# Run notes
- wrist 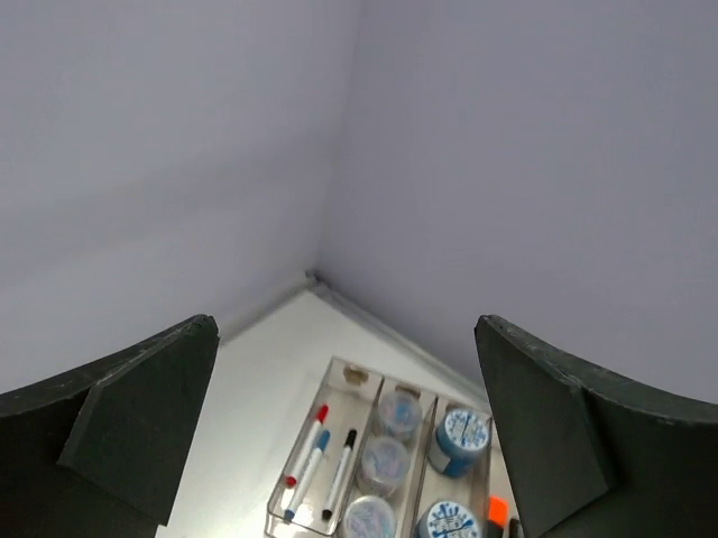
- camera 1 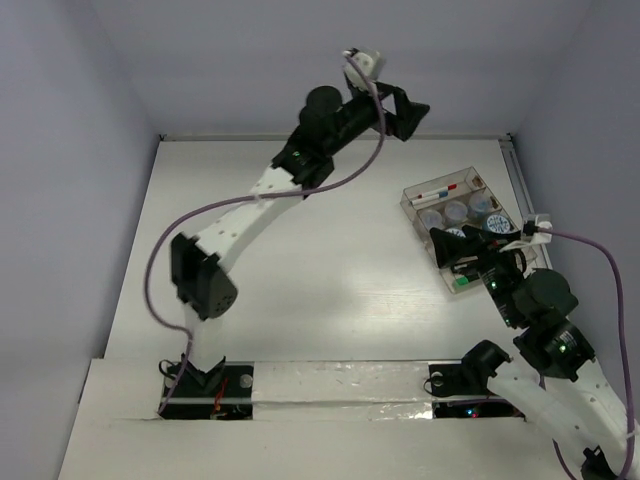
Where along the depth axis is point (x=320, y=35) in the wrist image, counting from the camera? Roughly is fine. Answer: 22 inches
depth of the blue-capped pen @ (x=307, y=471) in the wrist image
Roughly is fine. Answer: 22 inches
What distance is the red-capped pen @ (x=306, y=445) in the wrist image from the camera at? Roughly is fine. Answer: 23 inches
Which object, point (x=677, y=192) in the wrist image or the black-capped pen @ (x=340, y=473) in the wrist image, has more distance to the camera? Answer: The black-capped pen @ (x=340, y=473) in the wrist image
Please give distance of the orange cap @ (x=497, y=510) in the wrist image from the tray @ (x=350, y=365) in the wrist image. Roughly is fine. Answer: 10 inches
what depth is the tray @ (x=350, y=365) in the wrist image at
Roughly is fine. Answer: 25 inches
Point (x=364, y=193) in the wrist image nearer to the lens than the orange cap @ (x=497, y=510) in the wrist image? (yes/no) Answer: No
